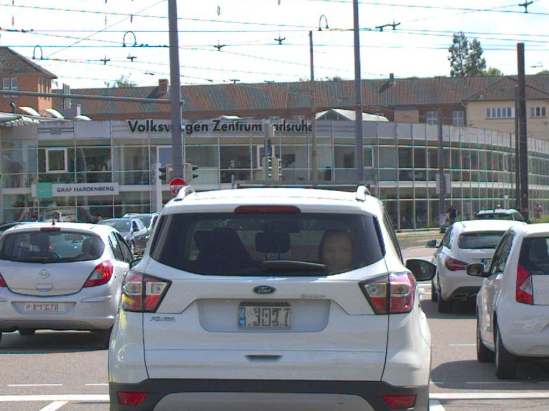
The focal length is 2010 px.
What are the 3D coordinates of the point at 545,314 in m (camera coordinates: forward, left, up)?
(18.33, -2.45, -0.98)

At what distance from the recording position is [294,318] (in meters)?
10.6

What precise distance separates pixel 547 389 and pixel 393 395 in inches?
315

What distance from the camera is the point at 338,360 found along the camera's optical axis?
34.6 ft

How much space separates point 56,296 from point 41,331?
80cm

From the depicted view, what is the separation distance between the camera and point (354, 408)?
10463mm

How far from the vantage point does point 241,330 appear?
34.9ft

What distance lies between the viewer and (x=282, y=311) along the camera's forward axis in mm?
10525

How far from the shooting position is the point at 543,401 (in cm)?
1706

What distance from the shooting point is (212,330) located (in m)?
10.5

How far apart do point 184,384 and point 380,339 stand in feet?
3.44

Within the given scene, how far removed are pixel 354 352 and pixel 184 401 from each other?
93cm

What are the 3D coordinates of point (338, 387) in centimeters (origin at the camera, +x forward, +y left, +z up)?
(1049, -33, -94)

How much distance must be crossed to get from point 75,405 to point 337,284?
6301 mm

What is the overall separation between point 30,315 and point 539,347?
22.8 ft

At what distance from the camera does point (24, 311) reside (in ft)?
75.4

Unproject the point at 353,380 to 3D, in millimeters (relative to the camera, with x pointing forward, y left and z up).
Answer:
(10469, -411, -905)

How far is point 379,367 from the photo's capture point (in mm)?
10508
